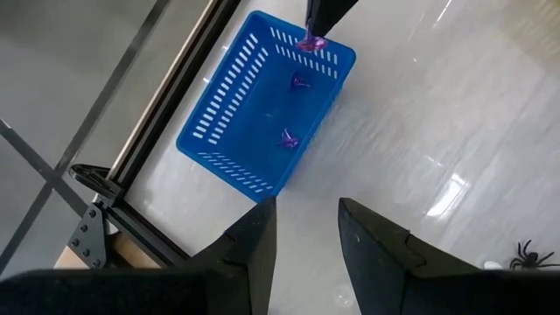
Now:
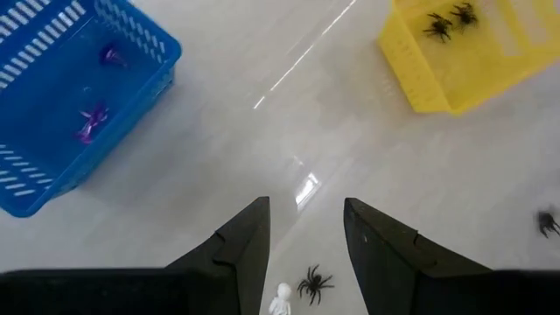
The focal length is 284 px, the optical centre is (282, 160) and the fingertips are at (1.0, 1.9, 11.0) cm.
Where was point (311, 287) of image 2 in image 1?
[526, 266]
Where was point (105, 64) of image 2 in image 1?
[292, 90]
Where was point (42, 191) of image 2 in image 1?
[266, 190]
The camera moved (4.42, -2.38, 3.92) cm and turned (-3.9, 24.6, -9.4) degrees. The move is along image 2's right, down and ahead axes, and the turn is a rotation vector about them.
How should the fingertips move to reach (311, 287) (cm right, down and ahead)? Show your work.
Match in image 1: (526, 266)
Lens distortion: small
Without the rotation = (526, 266) rotated by (3.9, -24.6, 9.4) degrees = (348, 247)
Disparity in y = 247 − 287 = -40 px
Pixels from centre = 247 − 160 = 87 px
Depth = (focal length × move down − pixels from centre × move ahead) ÷ disparity = (284 × (-2.38) − 87 × 3.92) ÷ (-40) = (-675.92 − 341.04) ÷ (-40) = -1016.96 ÷ (-40) = 25.4 cm
Right of the camera = (x − centre x) × depth ÷ focal length = (311 − 282) × 25.4 ÷ 284 = 2.6 cm
Down from the camera = (y − centre y) × depth ÷ focal length = (287 − 160) × 25.4 ÷ 284 = 11.4 cm
Offset = (right, down, depth) − fingertips = (2.6, 11.4, 25.4) − (1.0, 1.9, 11.0) = (1.6, 9.5, 14.4) cm
Is that point where the fingertips would close? no
